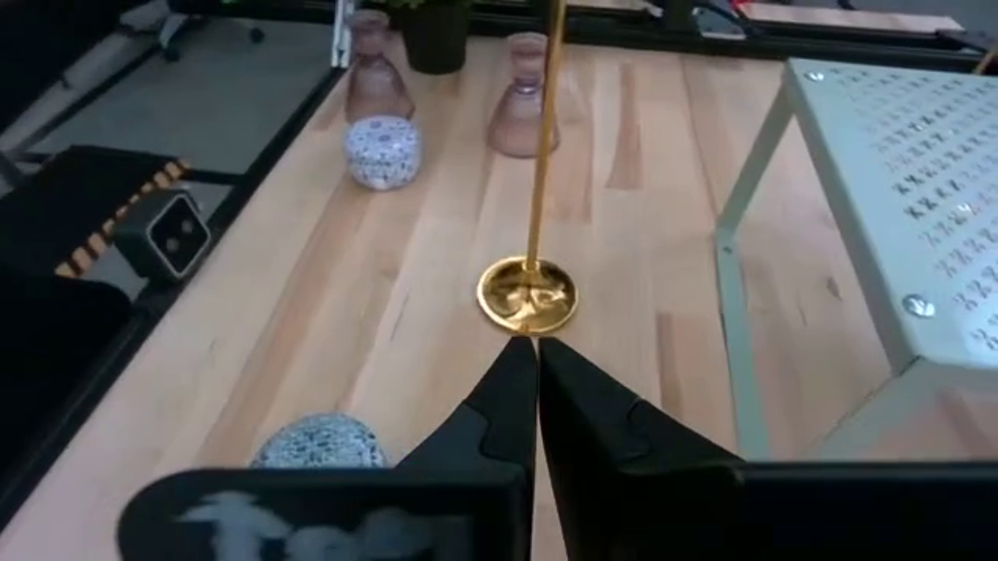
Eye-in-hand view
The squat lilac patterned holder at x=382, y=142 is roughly six centimetres across.
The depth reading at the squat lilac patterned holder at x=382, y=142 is forty centimetres.
